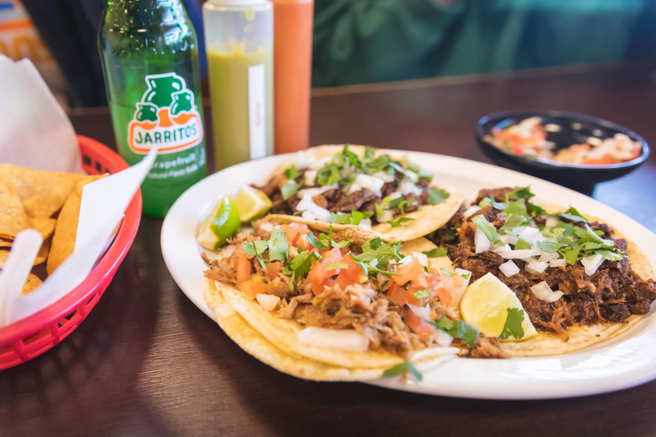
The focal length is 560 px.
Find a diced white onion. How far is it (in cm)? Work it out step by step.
Position in the image: (334, 338)
Opposite edges: (298, 335), (368, 343)
Span in pixels = √((368 − 298)² + (343 − 335)²) = 70 px
True span ≈ 2.8 cm
Depth = focal length × true span / span in pixels = 560 × 2.8 / 70 = 22.4 cm
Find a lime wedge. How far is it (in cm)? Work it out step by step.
Position in the image: (492, 307)
Opposite edges: (467, 288), (531, 337)
Span in pixels = √((531 − 467)² + (337 − 288)²) = 81 px
True span ≈ 3.7 cm
Depth = focal length × true span / span in pixels = 560 × 3.7 / 81 = 25.6 cm
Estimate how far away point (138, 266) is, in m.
0.304
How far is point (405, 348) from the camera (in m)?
0.219
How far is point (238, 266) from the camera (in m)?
0.264
